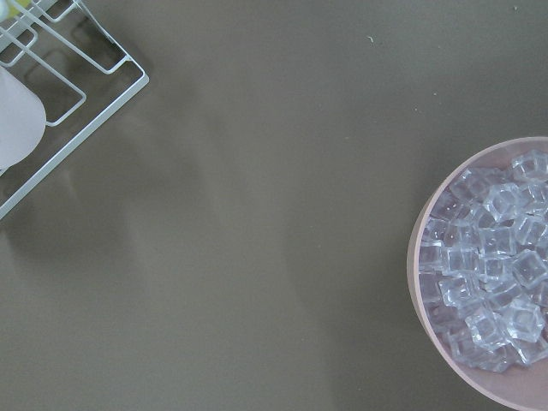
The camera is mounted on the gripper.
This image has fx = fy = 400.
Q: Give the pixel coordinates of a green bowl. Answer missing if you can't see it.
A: missing
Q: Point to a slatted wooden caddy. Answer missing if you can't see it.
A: missing
